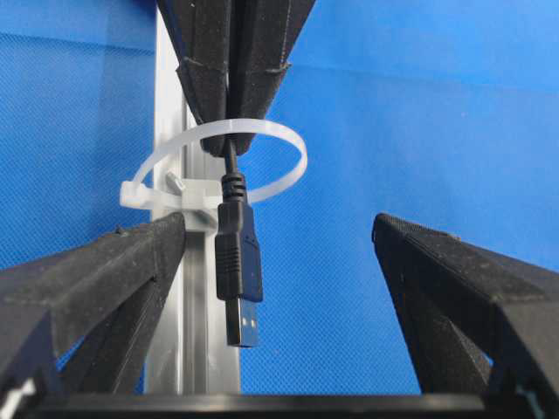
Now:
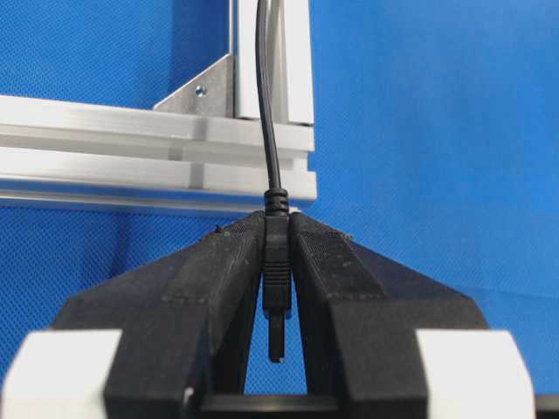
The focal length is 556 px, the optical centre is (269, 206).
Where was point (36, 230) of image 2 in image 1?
out of view
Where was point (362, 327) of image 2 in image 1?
on the gripper
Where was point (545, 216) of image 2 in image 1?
out of view
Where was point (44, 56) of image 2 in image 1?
out of view
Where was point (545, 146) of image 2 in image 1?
out of view
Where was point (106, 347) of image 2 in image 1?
out of view
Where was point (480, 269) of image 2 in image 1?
out of view
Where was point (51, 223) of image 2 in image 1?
out of view
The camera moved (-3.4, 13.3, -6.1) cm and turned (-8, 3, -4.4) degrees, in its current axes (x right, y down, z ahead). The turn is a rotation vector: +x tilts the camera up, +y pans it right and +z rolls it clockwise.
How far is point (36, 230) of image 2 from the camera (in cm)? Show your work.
Same point in image 1: out of view, so can't triangulate
Depth: about 18.9 cm
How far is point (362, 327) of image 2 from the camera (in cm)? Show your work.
Same point in image 1: it moves with the camera, so can't triangulate
Depth: about 6.9 cm
